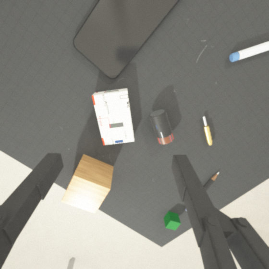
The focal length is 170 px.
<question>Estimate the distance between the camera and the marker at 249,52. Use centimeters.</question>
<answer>The marker at 249,52 sits about 22.3 cm away.</answer>
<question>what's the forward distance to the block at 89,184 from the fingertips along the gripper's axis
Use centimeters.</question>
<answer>Estimated 7.2 cm.</answer>
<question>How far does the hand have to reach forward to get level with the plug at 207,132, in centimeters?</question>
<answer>Close to 13.2 cm.</answer>
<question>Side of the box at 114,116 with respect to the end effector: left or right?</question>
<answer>That's left.</answer>
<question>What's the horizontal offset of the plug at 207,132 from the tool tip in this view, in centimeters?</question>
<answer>For the plug at 207,132: 13.4 cm to the right.</answer>
